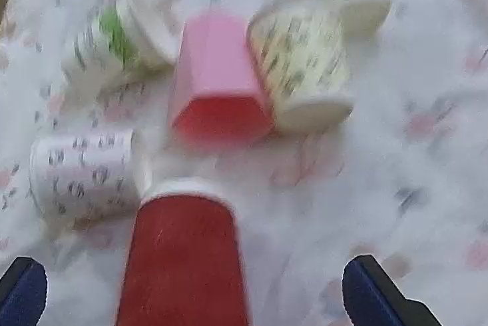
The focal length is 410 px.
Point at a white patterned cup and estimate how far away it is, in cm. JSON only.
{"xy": [86, 177], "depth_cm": 26.0}
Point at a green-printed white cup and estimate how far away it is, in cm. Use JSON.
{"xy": [121, 40], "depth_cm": 30.6}
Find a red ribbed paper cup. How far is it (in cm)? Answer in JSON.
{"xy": [184, 300], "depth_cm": 19.0}
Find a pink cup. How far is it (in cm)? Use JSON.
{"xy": [219, 80], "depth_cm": 25.3}
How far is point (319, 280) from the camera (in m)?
0.23
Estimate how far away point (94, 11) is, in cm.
42.4
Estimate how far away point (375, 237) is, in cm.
23.2
